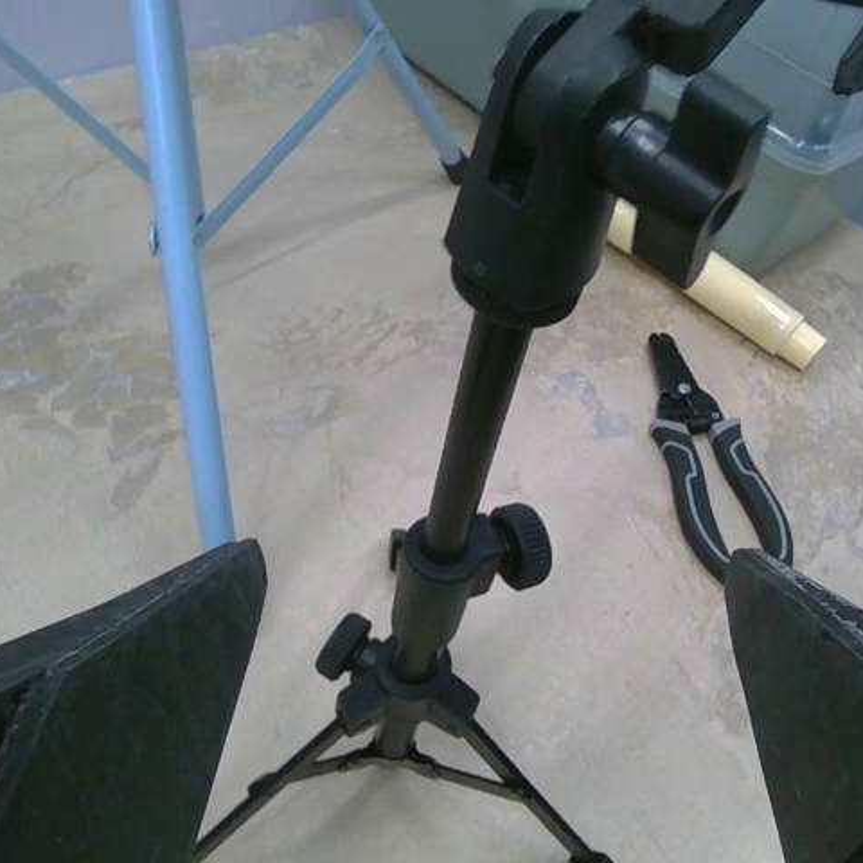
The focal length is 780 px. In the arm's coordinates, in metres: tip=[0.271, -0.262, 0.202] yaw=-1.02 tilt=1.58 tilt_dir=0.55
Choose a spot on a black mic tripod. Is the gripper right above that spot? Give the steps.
Black mic tripod: pixel (484, 405)
Spot straight below the gripper: (410, 839)
Error right in the image ≈ -0.006 m (measured parallel to the ground, though from here the point appears right of the landing spot)
Error up in the image ≈ 0.018 m
Image right, in the arm's axes = (cos(yaw), sin(yaw)) = (cos(-1.02), sin(-1.02)) = (0.523, -0.852)
Image up, in the arm's axes = (-sin(yaw), cos(yaw)) = (0.852, 0.523)
Move = error right · image right + error up · image up = -0.006 · (0.523, -0.852) + 0.018 · (0.852, 0.523) = (0.012, 0.015) m
Target = tip + move = (0.271, -0.262) + (0.012, 0.015) = (0.283, -0.247) m
Distance to move = √(0.012² + 0.015²) = 0.019 m
Lined up (within 0.02 m)? 0.019 < 0.02, so yes
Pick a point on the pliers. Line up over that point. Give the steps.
Pliers: pixel (747, 479)
Spot straight below the gripper: (410, 839)
Error right in the image ≈ 0.163 m
Error up in the image ≈ 0.186 m
Image right, in the arm's axes = (cos(yaw), sin(yaw)) = (cos(-1.02), sin(-1.02)) = (0.523, -0.852)
Image up, in the arm's axes = (-sin(yaw), cos(yaw)) = (0.852, 0.523)
Move = error right · image right + error up · image up = 0.163 · (0.523, -0.852) + 0.186 · (0.852, 0.523) = (0.244, -0.042) m
Target = tip + move = (0.271, -0.262) + (0.244, -0.042) = (0.515, -0.304) m
Distance to move = √(0.244² + (-0.042)²) = 0.248 m
Already lined up (within 0.02 m)? 0.248 ≥ 0.02, so no
